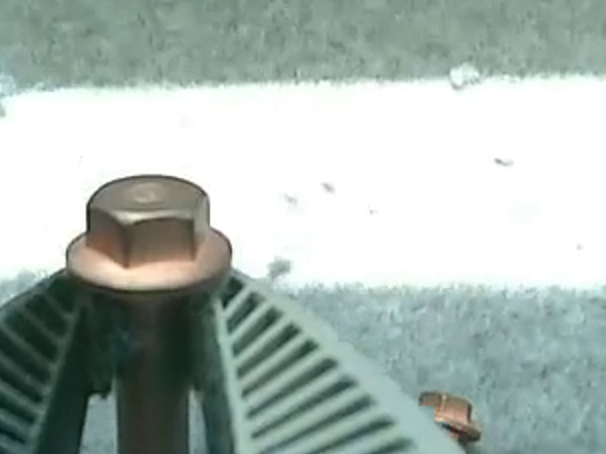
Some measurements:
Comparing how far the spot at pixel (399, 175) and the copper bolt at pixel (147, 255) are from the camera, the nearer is the copper bolt at pixel (147, 255).
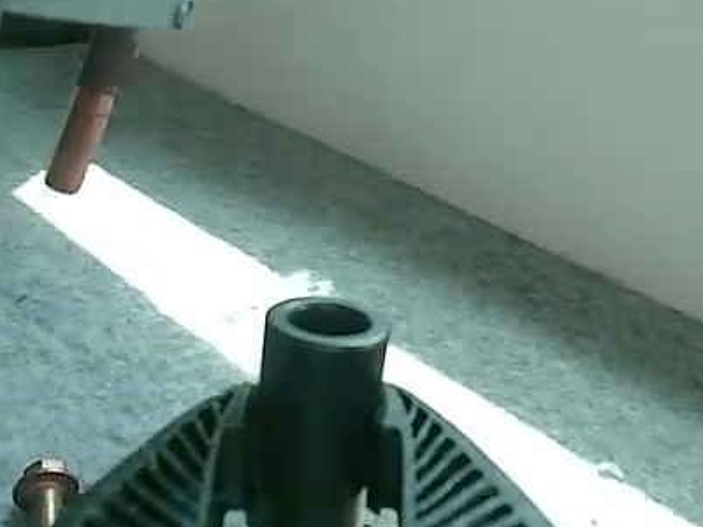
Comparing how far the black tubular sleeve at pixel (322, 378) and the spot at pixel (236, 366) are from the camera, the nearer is the black tubular sleeve at pixel (322, 378).
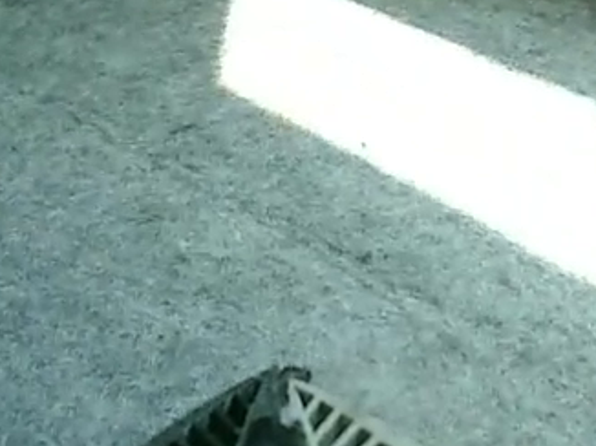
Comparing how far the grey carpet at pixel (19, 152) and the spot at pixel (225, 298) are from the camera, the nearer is the spot at pixel (225, 298).
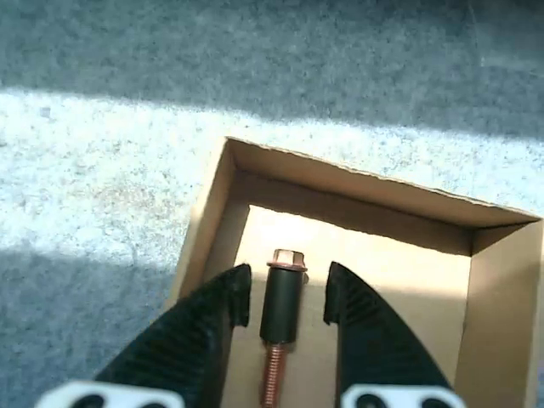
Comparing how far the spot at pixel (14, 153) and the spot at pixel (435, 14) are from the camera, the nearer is the spot at pixel (14, 153).
